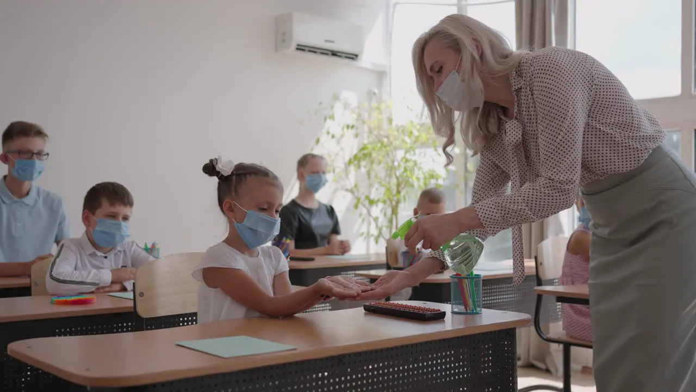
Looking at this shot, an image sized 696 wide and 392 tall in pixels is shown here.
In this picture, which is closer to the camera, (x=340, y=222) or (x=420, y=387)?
(x=420, y=387)

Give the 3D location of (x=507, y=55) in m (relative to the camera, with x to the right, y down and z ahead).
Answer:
(0.40, -0.35, 1.75)

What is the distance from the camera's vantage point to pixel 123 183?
4.89m

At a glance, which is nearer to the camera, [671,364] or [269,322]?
[671,364]

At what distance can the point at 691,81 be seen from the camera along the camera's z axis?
14.4 feet

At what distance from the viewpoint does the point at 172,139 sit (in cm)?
521

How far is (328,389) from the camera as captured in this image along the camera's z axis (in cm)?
158

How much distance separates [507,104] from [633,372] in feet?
2.38

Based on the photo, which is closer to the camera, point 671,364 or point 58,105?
point 671,364

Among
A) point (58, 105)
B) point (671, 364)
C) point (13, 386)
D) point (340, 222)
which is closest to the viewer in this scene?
point (671, 364)

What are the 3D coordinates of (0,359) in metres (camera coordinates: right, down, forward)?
(-1.14, 0.54, 2.28)

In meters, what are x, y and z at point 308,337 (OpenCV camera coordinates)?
(-0.09, 0.32, 1.59)

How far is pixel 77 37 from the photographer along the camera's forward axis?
187 inches

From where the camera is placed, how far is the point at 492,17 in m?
5.78

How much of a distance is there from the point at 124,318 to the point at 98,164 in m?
2.41

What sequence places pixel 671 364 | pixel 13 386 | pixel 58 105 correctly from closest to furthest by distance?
1. pixel 671 364
2. pixel 13 386
3. pixel 58 105

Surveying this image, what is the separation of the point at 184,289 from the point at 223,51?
333cm

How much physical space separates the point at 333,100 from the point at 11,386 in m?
4.29

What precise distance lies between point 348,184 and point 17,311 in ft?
13.9

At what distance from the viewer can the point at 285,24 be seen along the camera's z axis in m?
5.75

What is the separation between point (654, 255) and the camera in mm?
1582

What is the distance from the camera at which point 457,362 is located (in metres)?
1.86

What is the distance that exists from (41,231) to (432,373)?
2.82 m
